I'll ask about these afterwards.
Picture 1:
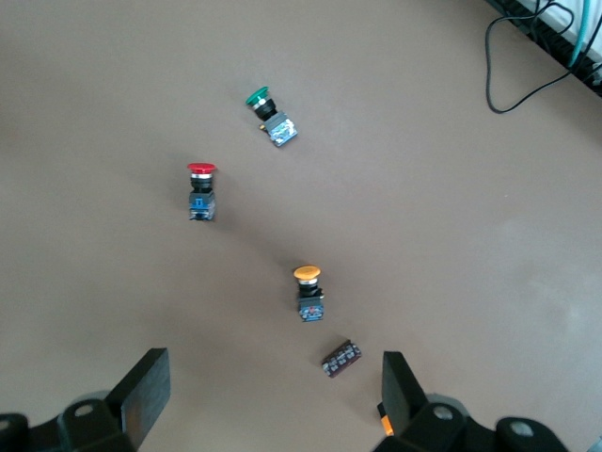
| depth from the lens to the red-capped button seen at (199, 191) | 51 cm |
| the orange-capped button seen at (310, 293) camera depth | 55 cm |
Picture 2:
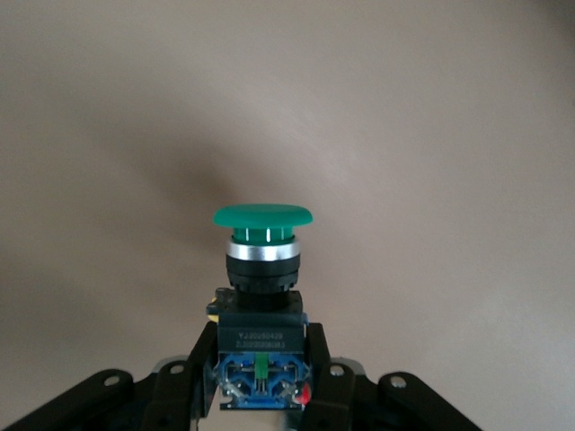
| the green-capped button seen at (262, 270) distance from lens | 13 cm |
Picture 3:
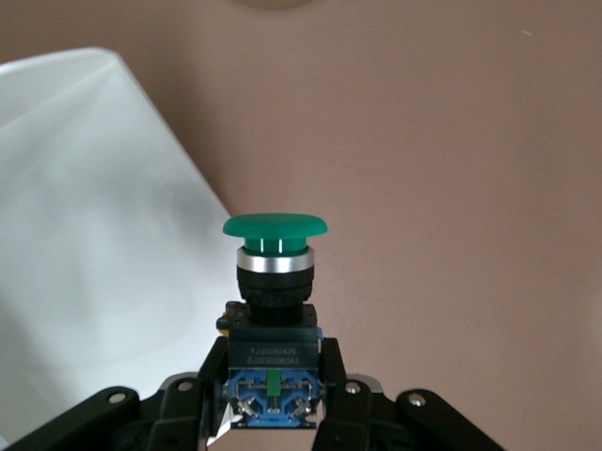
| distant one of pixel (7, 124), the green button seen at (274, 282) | Pixel (7, 124) |
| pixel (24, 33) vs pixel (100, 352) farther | Pixel (24, 33) |
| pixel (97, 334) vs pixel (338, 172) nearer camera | Pixel (97, 334) |
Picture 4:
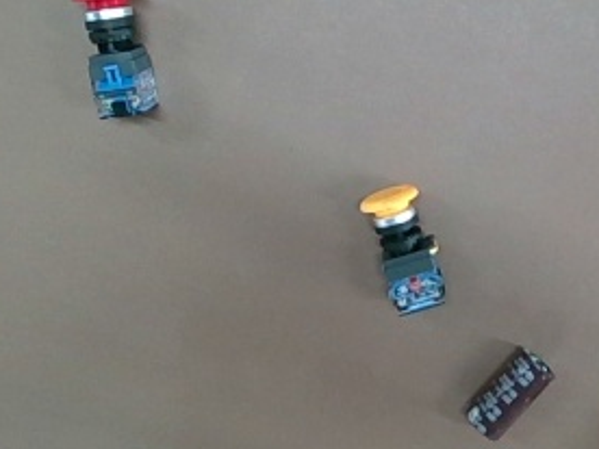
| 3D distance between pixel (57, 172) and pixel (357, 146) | 20 cm |
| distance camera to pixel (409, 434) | 60 cm |
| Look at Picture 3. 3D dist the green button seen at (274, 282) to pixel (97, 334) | 22 cm |
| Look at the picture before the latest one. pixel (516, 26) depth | 39 cm |
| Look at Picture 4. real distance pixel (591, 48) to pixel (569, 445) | 28 cm |
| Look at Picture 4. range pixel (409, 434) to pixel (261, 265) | 16 cm |
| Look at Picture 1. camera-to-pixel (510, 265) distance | 59 cm |
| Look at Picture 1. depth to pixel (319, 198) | 55 cm |
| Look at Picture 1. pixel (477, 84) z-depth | 53 cm |
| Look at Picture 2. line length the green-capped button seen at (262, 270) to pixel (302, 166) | 18 cm |
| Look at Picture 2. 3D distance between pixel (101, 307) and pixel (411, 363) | 30 cm |
